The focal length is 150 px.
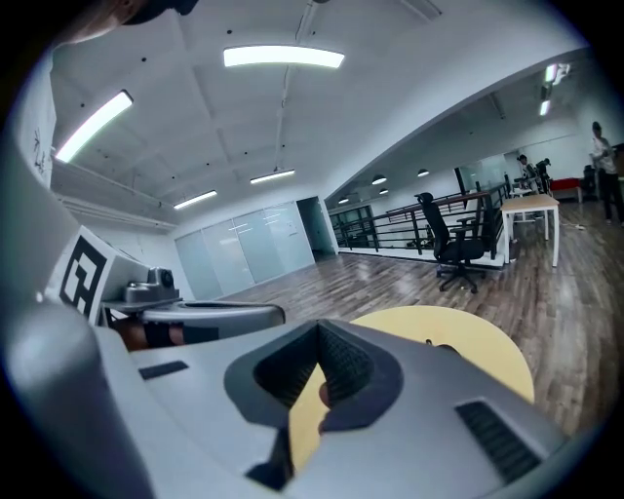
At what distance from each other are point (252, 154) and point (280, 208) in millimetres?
1854

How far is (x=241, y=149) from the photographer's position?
3148 mm

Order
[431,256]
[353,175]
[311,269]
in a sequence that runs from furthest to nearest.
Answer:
[311,269] → [353,175] → [431,256]

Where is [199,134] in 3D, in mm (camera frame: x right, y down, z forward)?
(-2439, -2326, 2102)

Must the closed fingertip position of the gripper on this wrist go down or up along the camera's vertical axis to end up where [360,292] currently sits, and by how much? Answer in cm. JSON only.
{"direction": "down", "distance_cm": 65.2}

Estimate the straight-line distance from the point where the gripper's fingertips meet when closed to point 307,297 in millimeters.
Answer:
2607

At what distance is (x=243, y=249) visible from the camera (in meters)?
4.364

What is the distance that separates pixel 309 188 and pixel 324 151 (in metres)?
1.352

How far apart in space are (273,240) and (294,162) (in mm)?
2662

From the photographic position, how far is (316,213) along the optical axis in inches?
209.51

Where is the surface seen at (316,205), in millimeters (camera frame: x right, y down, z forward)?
(-37, -1465, 5109)

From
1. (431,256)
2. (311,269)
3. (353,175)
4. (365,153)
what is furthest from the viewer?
(311,269)

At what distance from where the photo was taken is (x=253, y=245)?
14.637ft

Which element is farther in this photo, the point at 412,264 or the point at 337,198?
the point at 337,198

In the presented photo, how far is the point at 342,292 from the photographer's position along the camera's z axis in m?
2.323

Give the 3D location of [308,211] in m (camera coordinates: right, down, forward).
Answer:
(-0.341, -1.333, 5.593)

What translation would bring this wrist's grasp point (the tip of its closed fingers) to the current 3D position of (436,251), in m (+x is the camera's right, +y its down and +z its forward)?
(1.393, 0.012, 1.340)

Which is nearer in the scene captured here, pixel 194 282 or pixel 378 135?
pixel 378 135

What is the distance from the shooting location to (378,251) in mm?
3567

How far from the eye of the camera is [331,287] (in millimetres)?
2680

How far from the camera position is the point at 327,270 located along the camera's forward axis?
381.0 centimetres

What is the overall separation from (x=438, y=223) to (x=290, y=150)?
4.042m

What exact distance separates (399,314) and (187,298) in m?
5.554

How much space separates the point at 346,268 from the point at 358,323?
2.993 metres

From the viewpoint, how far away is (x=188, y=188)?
3487 mm

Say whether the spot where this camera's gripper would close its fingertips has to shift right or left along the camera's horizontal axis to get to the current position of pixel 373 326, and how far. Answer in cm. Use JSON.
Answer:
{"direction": "right", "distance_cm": 20.9}

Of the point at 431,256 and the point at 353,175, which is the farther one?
the point at 353,175
